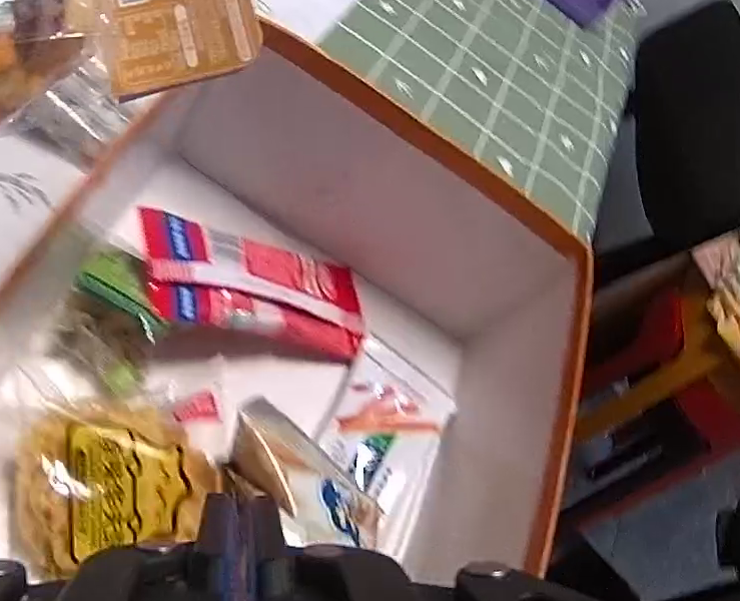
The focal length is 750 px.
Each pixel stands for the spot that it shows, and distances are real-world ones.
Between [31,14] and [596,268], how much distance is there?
29.43 inches

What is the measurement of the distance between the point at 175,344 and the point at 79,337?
5.3 cm

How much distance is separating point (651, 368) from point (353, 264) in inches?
31.22

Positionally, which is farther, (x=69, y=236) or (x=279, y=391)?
(x=279, y=391)

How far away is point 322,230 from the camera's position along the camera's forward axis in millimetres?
414

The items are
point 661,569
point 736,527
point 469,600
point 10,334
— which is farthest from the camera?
point 661,569

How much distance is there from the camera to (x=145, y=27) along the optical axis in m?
0.166

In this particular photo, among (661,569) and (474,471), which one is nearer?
(474,471)

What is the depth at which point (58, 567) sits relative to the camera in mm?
252

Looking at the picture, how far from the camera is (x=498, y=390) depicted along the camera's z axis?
0.378 m

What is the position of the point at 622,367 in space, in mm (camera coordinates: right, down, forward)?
(394, 98, 1118)

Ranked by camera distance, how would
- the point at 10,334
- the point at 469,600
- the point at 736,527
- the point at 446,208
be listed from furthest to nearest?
the point at 736,527, the point at 446,208, the point at 10,334, the point at 469,600

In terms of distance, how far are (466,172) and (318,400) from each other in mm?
136

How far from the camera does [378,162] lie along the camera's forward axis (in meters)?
0.369

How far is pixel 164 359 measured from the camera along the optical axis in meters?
0.345

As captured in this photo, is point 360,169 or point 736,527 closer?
point 360,169

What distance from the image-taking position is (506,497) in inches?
12.16

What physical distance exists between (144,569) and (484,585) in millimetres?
44

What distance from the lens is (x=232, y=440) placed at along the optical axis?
0.951 ft

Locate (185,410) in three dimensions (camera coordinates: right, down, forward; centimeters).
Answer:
(-7.6, 4.6, 30.5)

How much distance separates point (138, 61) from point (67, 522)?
17.9 centimetres

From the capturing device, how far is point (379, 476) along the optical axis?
1.203 feet

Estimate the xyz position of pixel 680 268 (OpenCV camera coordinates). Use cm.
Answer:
(49.9, -5.3, 112.9)
